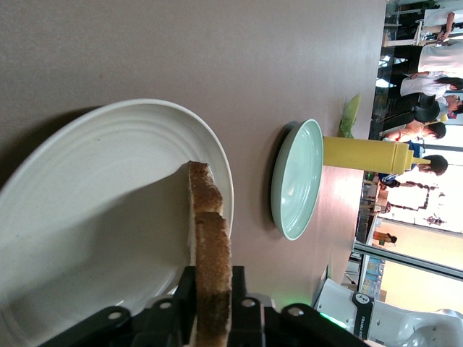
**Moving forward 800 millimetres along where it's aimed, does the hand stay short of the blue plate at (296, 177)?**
no

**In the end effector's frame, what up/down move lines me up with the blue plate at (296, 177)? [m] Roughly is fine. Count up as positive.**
0.03

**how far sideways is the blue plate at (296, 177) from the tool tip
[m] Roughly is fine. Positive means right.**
0.12

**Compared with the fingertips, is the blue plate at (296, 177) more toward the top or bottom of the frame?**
top

